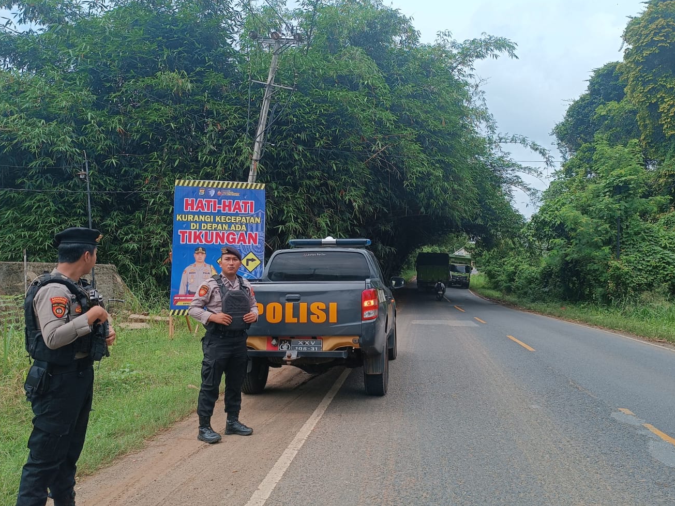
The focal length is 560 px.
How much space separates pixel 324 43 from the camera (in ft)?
66.0

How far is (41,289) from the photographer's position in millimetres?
3511

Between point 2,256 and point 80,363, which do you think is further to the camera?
point 2,256

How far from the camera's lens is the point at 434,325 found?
16.9 m

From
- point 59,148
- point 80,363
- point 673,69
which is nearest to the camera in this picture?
point 80,363

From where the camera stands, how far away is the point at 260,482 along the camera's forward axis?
4.43m

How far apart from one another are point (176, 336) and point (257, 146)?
556 cm

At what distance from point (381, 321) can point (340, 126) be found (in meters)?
11.3

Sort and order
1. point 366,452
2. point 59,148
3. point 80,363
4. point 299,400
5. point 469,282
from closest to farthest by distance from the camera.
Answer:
point 80,363 < point 366,452 < point 299,400 < point 59,148 < point 469,282

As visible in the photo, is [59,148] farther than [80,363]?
Yes

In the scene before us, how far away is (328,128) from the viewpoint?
17361 millimetres

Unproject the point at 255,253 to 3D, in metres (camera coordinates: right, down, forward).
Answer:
(-1.85, -0.01, 12.82)

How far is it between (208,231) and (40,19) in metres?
11.4

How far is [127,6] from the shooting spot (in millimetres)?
17691

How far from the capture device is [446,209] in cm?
2353

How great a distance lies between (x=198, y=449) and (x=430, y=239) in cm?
3866

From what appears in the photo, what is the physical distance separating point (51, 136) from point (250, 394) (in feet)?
35.5

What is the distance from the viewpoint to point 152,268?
53.4 ft

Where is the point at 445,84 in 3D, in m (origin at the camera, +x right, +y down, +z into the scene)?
(4.33, -6.74, 22.00)

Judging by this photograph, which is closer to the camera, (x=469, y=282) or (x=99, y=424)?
(x=99, y=424)

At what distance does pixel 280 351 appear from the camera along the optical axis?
668cm

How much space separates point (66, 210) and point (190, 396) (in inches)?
431

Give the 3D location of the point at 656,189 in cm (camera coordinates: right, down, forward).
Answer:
(1633, -323, 2802)
